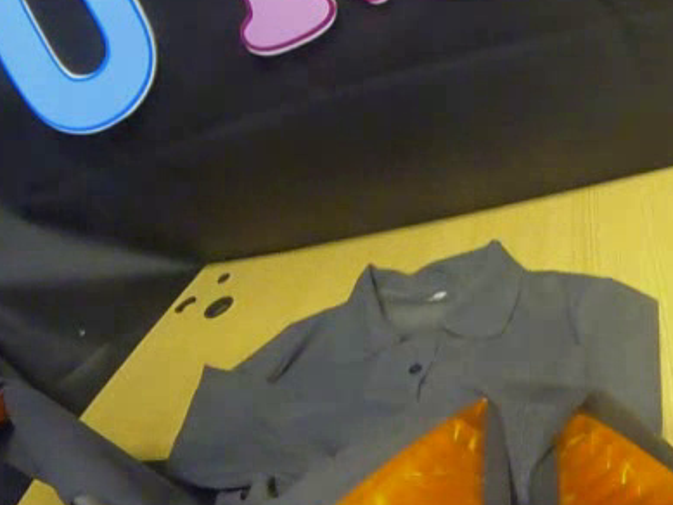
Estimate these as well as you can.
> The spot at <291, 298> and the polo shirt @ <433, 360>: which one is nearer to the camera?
The polo shirt @ <433, 360> is nearer.
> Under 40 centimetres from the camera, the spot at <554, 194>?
no
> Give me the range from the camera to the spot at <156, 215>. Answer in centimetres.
Close to 82.6 centimetres.
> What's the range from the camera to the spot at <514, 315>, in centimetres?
About 50.8 centimetres.
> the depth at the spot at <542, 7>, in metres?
0.443 metres or so.
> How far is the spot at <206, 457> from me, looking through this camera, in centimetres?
Maybe 51.3 centimetres.
